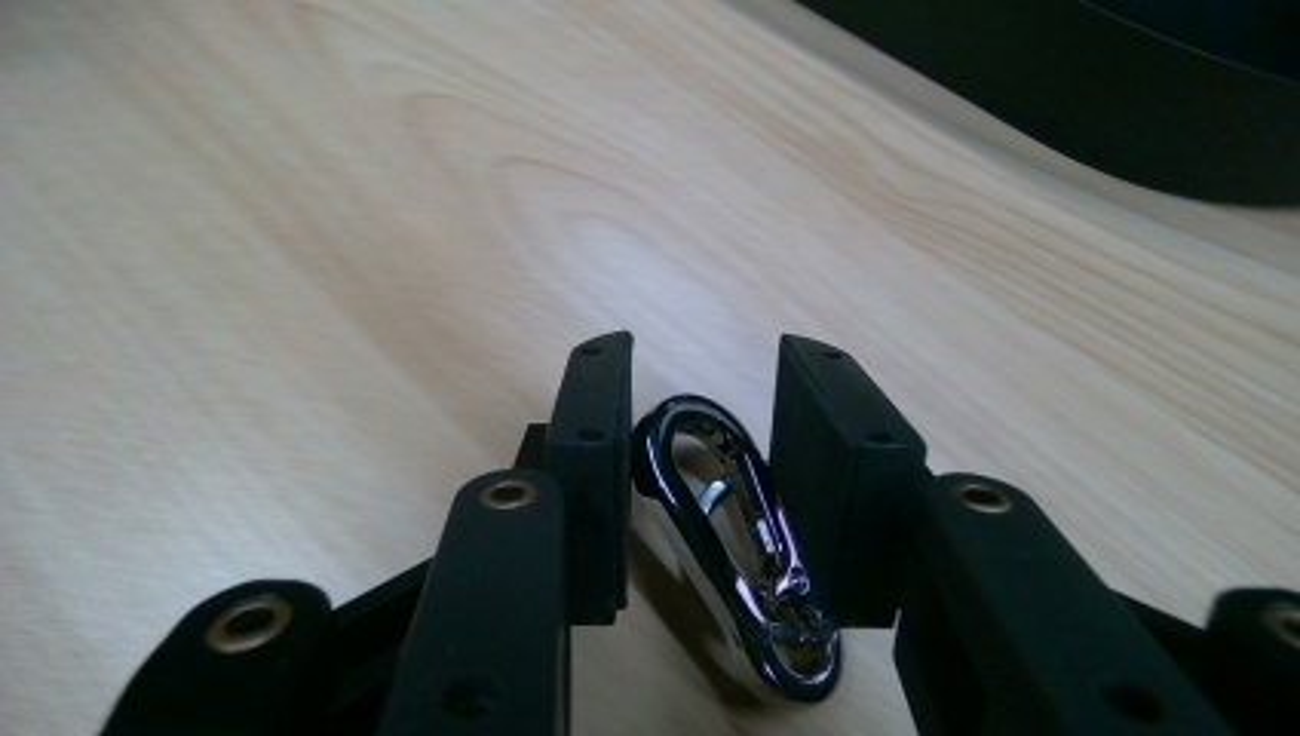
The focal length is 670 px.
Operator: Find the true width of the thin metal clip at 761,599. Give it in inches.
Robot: Somewhere near 0.6 in.
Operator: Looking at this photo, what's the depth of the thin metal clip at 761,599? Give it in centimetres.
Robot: Roughly 8.4 cm from the viewpoint.
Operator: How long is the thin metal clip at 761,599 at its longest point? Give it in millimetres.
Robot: My estimate is 41 mm.
